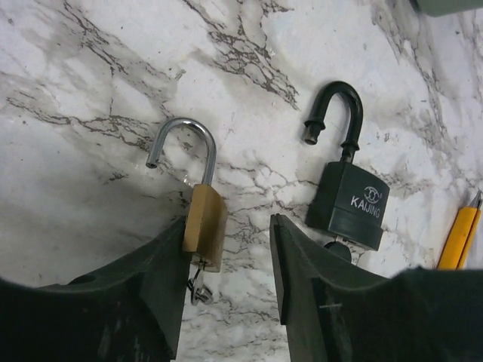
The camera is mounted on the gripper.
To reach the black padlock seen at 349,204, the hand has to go right.
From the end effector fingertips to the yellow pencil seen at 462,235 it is 31 centimetres.
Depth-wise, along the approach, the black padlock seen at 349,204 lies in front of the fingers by 3 centimetres.
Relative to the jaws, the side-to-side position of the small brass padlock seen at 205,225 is 1 centimetre to the left.
